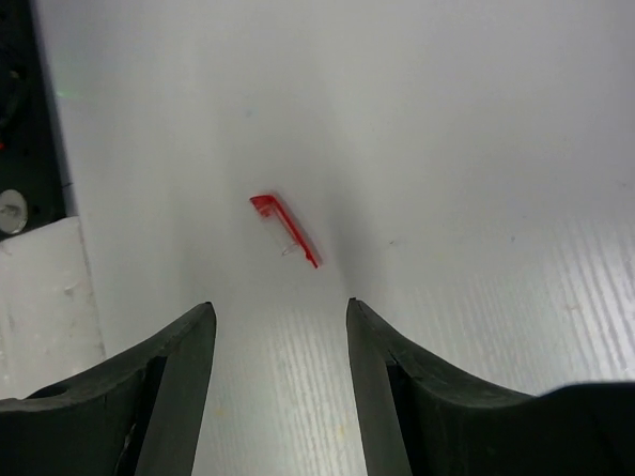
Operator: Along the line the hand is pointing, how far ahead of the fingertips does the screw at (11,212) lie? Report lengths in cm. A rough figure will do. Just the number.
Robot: 13
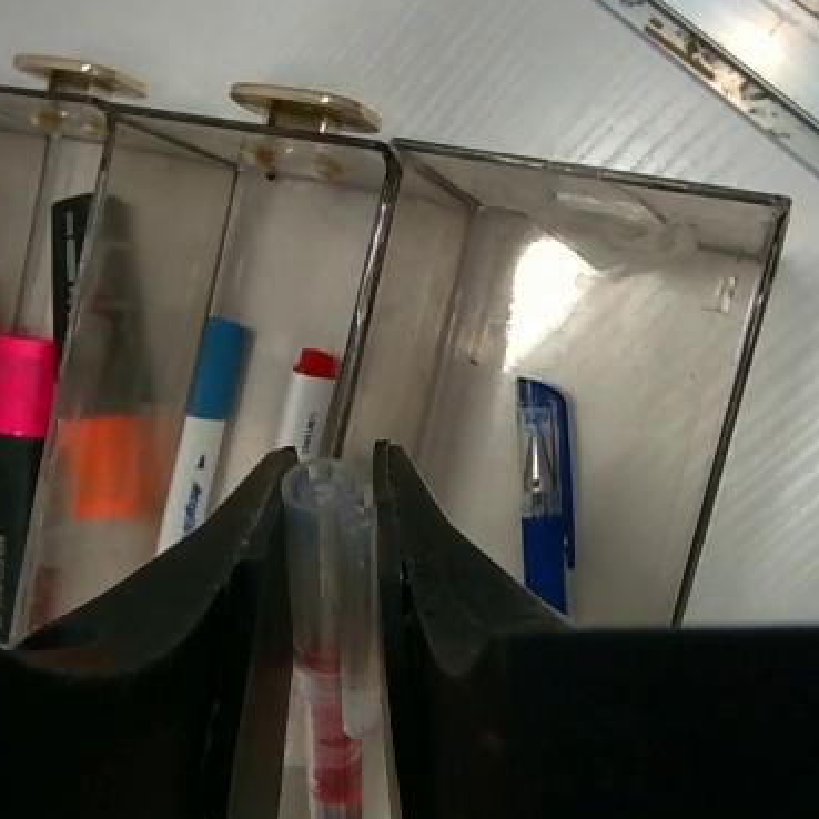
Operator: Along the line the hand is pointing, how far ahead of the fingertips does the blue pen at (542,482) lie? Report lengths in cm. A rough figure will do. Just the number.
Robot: 4
